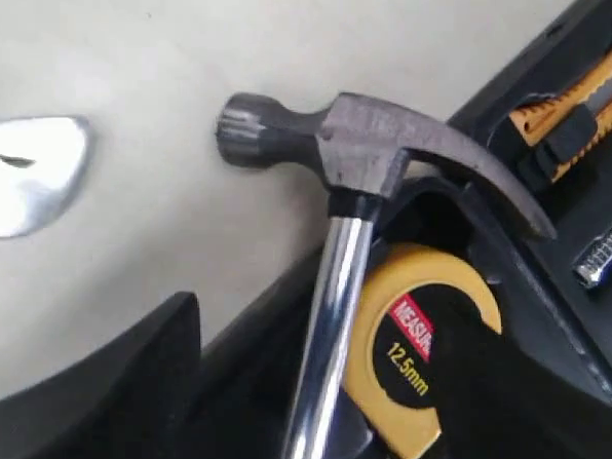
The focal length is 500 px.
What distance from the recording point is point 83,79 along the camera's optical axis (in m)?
0.153

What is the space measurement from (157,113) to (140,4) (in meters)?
0.034

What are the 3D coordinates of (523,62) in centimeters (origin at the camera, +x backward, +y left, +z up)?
(-19.9, -8.6, 6.6)

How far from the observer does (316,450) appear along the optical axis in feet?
0.426

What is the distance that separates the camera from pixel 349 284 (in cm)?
13.1

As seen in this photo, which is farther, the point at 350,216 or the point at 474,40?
the point at 474,40

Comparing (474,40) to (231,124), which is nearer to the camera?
(231,124)

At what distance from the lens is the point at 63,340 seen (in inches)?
6.01

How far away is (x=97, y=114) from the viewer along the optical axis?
0.510 ft

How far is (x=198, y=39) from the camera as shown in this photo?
0.541 ft

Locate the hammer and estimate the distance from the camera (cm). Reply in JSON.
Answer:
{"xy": [373, 151], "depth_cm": 12.8}

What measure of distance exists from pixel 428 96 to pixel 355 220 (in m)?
0.090

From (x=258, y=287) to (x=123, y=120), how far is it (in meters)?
0.069

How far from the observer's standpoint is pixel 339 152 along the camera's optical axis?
0.423ft

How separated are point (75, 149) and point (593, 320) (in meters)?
0.195

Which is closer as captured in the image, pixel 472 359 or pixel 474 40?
pixel 472 359

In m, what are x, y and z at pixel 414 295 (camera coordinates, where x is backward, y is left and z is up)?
(-0.155, -0.033, -0.020)

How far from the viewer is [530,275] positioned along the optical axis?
18.3 centimetres
